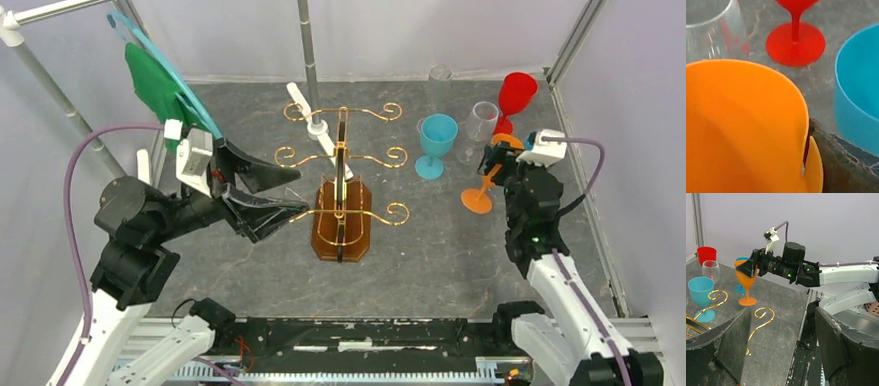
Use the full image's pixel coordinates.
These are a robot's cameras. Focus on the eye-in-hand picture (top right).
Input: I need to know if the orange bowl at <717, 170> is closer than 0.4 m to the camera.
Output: yes
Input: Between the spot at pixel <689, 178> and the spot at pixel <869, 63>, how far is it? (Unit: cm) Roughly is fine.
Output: 16 cm
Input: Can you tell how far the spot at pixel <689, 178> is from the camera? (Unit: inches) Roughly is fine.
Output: 7 in
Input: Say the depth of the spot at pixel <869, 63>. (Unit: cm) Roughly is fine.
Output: 27 cm
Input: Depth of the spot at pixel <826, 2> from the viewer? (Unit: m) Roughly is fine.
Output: 0.50 m
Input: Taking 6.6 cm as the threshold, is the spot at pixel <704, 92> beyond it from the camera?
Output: yes
